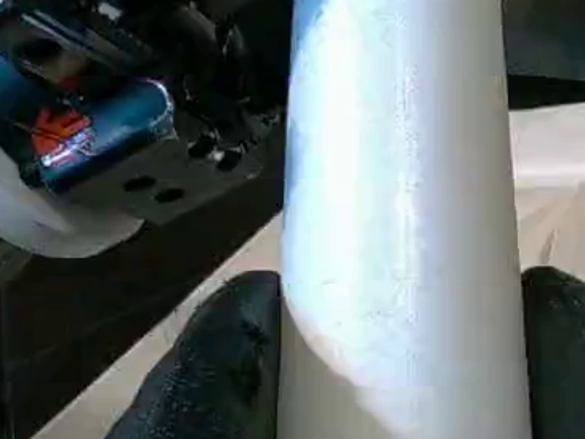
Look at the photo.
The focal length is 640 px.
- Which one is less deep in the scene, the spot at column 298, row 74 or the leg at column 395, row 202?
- the leg at column 395, row 202
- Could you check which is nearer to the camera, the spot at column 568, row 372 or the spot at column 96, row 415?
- the spot at column 568, row 372
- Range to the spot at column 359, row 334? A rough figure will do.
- 9 cm
